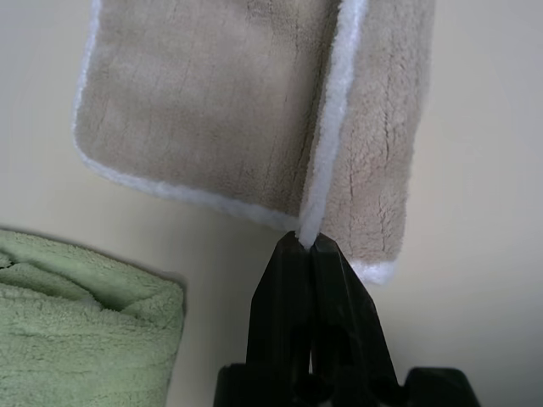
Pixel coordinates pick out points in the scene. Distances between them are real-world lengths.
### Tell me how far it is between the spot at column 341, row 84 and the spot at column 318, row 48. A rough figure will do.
5 centimeters

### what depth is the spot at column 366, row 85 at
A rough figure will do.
15 centimeters

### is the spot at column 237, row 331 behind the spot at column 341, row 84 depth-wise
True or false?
true

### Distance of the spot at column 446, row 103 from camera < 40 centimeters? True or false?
true

